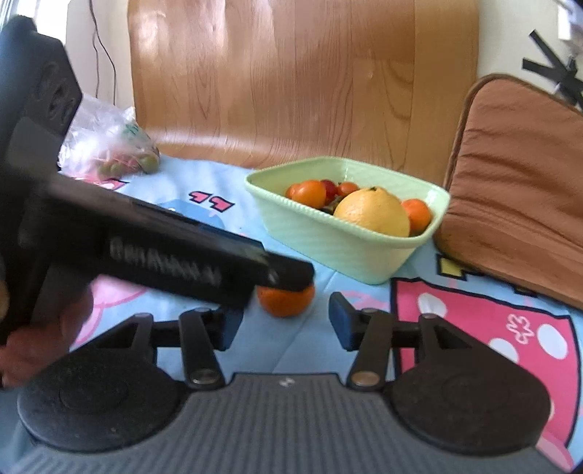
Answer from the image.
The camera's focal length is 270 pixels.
Q: Checking: how far is the spot at x=341, y=286 from my camera right now? Report lengths in centimetres. Format: JSON
A: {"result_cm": 20.6}
Q: Judging from the image, how far is the spot at x=480, y=215 from the spot at x=277, y=329? Report lengths in centimetres. Format: JSON
A: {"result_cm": 32.6}
Q: Need the farther of the spot at x=404, y=366 and the spot at x=513, y=263 from the camera. Format: JSON
A: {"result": "spot at x=513, y=263"}
Q: Which is the more distant of the spot at x=371, y=139 and the spot at x=480, y=215? Format: JSON
A: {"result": "spot at x=371, y=139"}
Q: Please tell me the depth of the spot at x=340, y=90 as seen from the camera. Report lengths in centimetres. Format: JSON
A: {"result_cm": 36.8}
